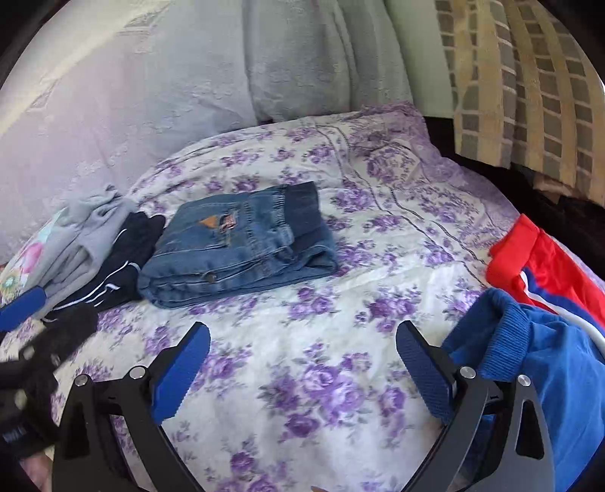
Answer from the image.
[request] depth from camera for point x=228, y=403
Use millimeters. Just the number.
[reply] 139
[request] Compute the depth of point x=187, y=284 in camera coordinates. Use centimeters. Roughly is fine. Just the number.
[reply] 23
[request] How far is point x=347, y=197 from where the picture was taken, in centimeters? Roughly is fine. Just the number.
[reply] 39
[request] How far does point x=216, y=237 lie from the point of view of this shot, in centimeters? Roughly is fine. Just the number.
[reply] 25
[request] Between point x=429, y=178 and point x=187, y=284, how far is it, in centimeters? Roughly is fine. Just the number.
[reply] 44
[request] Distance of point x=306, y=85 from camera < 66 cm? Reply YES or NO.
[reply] YES.
